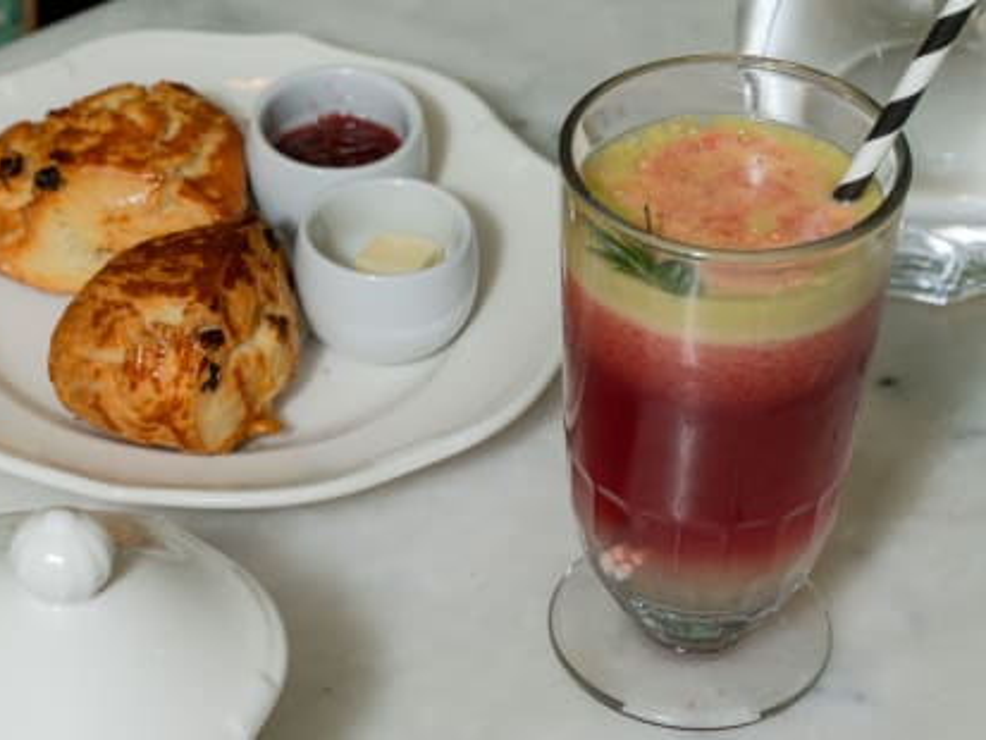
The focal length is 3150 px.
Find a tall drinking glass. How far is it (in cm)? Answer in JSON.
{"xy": [712, 375], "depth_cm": 77.2}
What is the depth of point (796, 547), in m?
0.827
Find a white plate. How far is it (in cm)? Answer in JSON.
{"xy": [8, 325], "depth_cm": 98.9}
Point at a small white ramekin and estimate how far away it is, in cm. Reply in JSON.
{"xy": [385, 297], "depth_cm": 94.5}
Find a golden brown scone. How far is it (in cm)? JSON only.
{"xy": [99, 182], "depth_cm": 99.0}
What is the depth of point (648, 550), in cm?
83.1
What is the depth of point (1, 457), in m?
0.897
